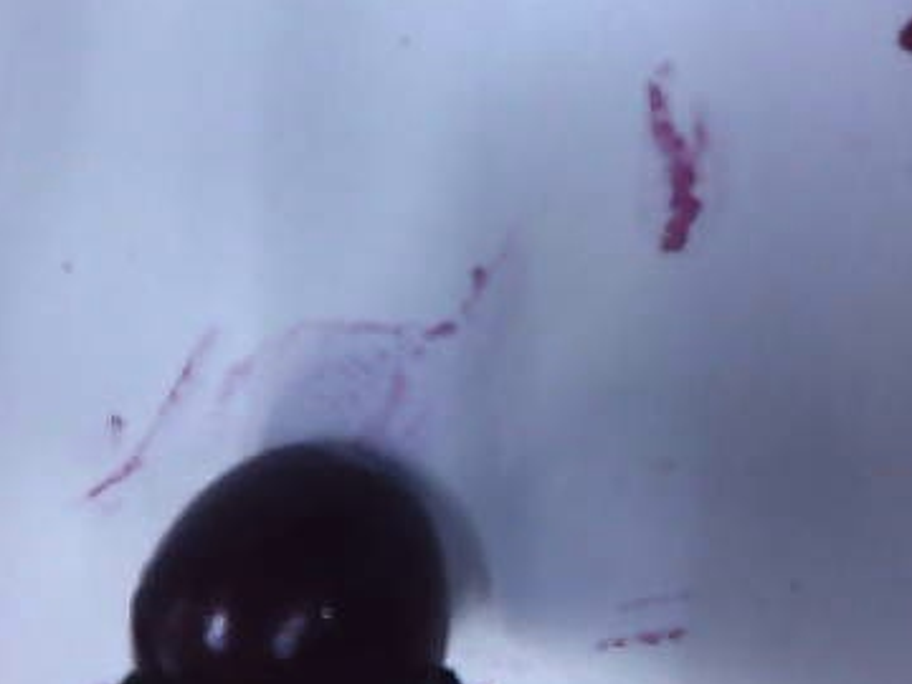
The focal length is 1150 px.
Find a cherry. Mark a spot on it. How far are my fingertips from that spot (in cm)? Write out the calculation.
Where the fingertips would meet: pixel (291, 678), depth ≈ 9.6 cm
Cherry: pixel (292, 594), depth ≈ 9.8 cm
Ahead = object depth - fingertip depth = 9.8 - 9.6 = 0.2 cm
Right of the fingertips ≈ 0.0 cm
Down from the fingertips ≈ -0.6 cm
Straight-line distance = √(ahead² + right² + down²) = √(0.2² + 0.0² + (-0.6)²) = 0.6 cm
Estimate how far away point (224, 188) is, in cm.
11.4
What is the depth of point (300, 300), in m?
0.114
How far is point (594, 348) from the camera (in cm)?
10.6
